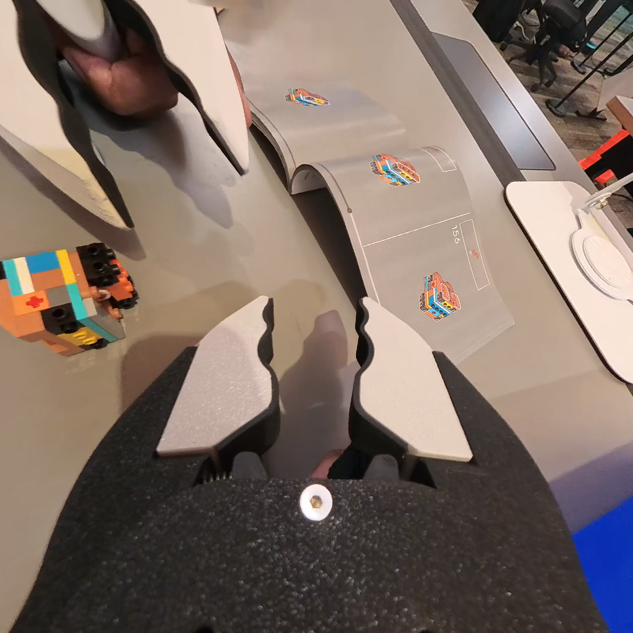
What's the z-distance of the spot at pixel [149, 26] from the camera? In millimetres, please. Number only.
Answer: 97
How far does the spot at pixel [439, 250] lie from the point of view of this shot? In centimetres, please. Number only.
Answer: 19.4
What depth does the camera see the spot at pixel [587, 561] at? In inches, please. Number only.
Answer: 5.5
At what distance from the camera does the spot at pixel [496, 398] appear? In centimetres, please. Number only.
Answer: 18.8
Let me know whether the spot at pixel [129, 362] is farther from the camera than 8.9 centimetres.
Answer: yes
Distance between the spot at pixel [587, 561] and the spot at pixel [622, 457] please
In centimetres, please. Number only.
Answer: 11.4
